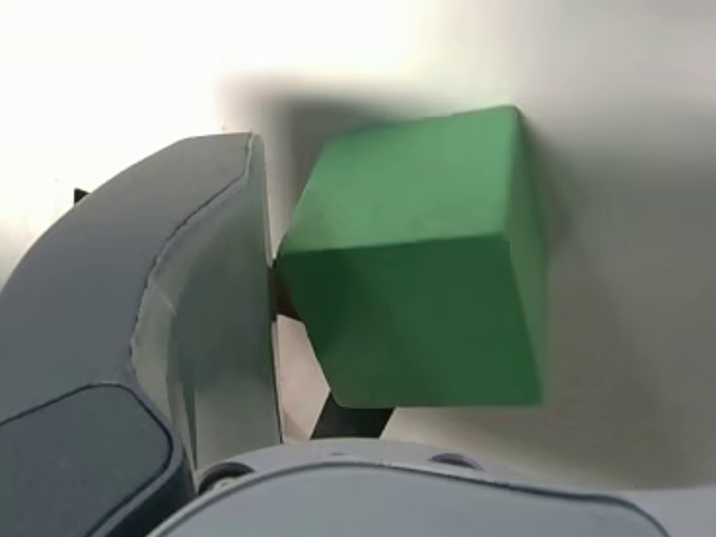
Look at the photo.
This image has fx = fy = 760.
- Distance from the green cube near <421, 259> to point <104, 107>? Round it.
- About 0.09 meters.
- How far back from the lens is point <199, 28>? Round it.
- About 0.15 meters.
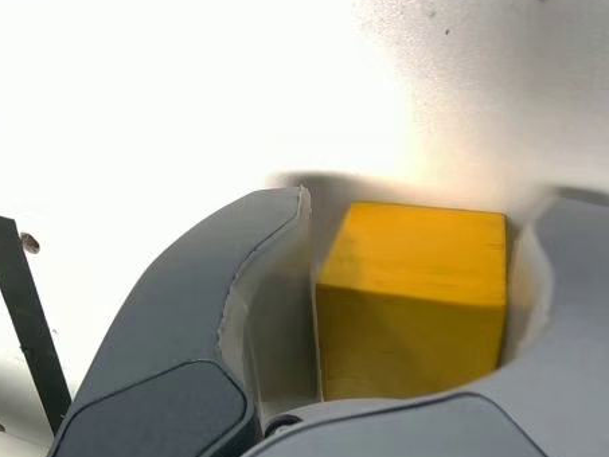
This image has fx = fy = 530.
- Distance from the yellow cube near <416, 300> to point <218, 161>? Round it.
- About 0.07 meters.
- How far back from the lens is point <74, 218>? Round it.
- About 0.18 meters.
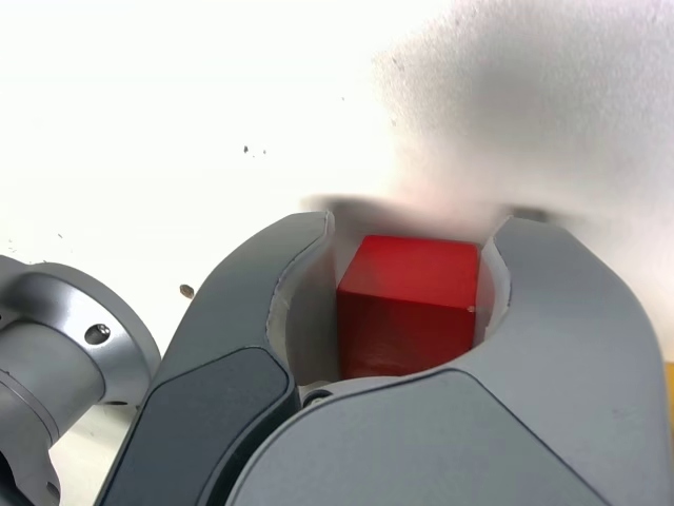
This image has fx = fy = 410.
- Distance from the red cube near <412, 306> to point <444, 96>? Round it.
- About 0.06 meters.
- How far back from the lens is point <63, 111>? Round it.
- About 0.17 meters.
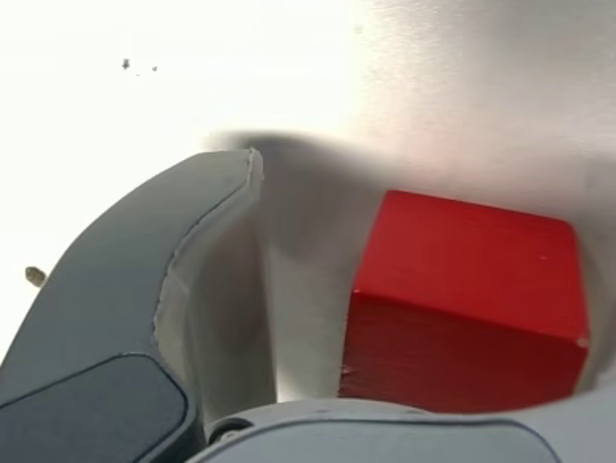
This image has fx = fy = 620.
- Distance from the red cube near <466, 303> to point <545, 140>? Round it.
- About 0.04 meters.
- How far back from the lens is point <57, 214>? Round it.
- About 0.18 meters.
